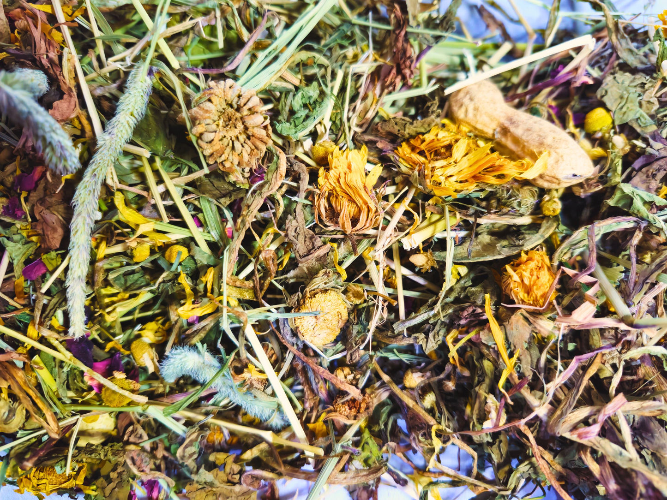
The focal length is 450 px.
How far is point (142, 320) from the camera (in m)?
0.111
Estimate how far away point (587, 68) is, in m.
0.111
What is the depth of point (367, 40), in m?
0.107
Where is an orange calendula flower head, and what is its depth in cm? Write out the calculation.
Pixel: (460, 161)
Endpoints: (396, 152), (542, 172)
Apparent span = √((542 - 396)² + (172 - 152)²) = 147 px
Actual span ≈ 3.2 cm
Distance = focal length × actual span / apparent span = 450 × 3.2 / 147 = 9.8 cm
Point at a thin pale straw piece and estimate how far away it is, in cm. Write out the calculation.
Pixel: (254, 431)
Endpoints: (178, 411), (323, 453)
Apparent span = √((323 - 178)² + (453 - 411)²) = 151 px
Actual span ≈ 3.6 cm
Distance = focal length × actual span / apparent span = 450 × 3.6 / 151 = 10.7 cm
